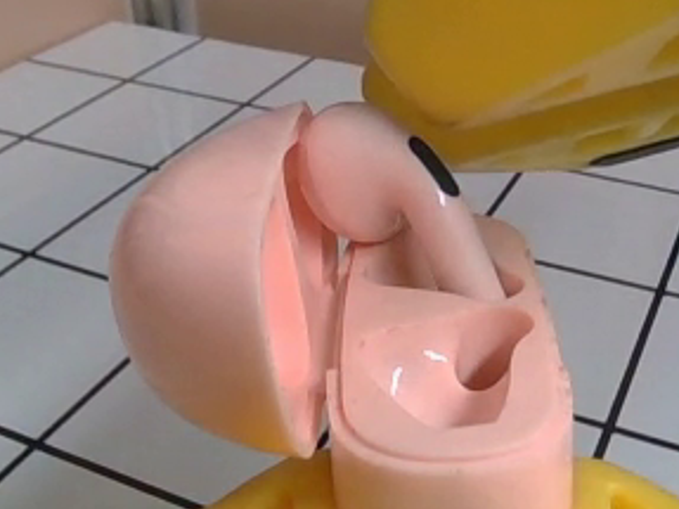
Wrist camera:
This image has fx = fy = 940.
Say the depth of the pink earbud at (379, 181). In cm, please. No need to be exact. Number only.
9
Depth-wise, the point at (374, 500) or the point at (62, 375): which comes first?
point at (374, 500)
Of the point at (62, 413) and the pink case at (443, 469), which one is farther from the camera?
point at (62, 413)
